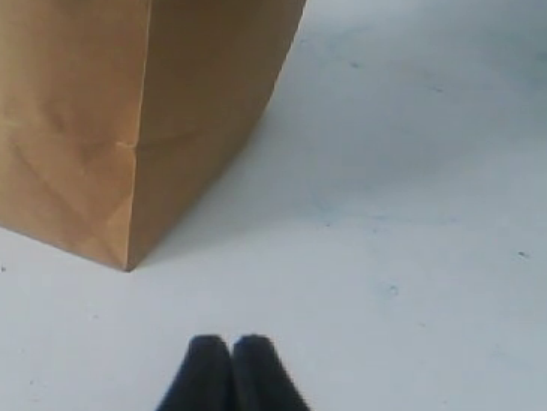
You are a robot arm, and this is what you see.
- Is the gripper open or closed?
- It looks closed.
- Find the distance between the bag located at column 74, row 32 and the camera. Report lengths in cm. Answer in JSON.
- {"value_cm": 22.6}
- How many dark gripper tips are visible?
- There are two dark gripper tips.
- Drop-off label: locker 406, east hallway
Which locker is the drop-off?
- The drop-off is locker 406.
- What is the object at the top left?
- It is a brown paper bag.
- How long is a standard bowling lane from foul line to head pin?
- 60 feet, about 18.3 metres
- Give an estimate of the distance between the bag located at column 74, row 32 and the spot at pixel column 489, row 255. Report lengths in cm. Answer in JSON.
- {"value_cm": 20.4}
